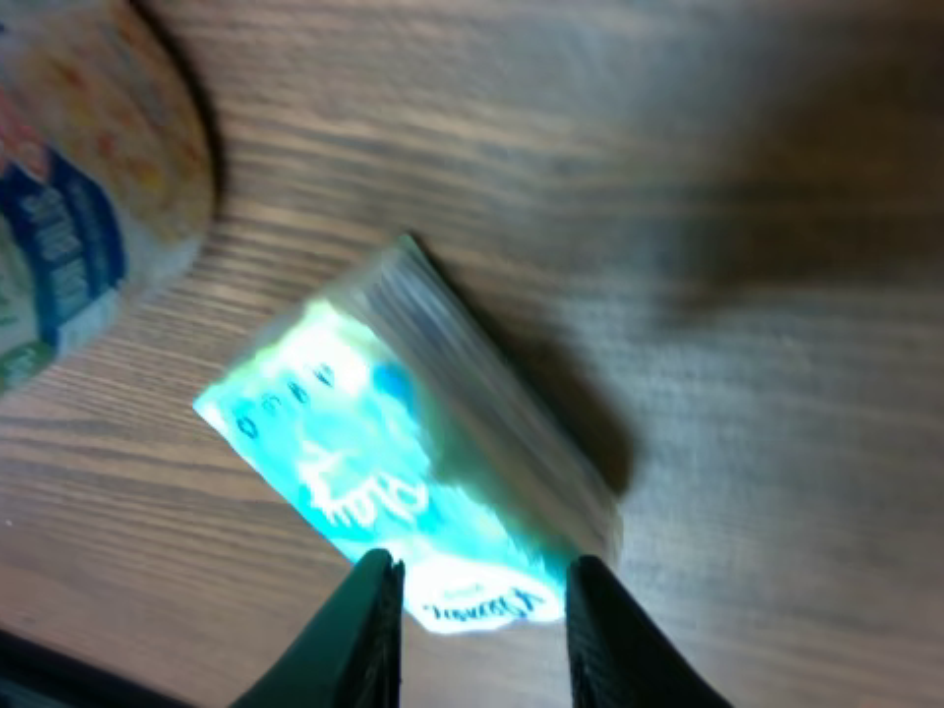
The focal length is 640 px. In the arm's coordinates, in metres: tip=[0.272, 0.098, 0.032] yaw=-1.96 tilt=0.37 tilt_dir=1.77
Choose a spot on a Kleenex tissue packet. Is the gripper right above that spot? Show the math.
Kleenex tissue packet: at (374, 406)
Where the gripper would land: (540, 478)
Offset right in the image ≈ -0.028 m
Offset up in the image ≈ 0.015 m
Image right, in the arm's axes = (cos(yaw), sin(yaw)) = (cos(-1.96), sin(-1.96)) = (-0.379, -0.925)
Image up, in the arm's axes = (-sin(yaw), cos(yaw)) = (0.925, -0.379)
Move = offset right · image right + offset up · image up = -0.028 · (-0.379, -0.925) + 0.015 · (0.925, -0.379) = (0.024, 0.020) m
Goal = tip + move = (0.272, 0.098) + (0.024, 0.020) = (0.296, 0.118) m
Length of the move = √(0.024² + 0.020²) = 0.031 m
Lined up (within 0.02 m)? 0.031 ≥ 0.02, so no
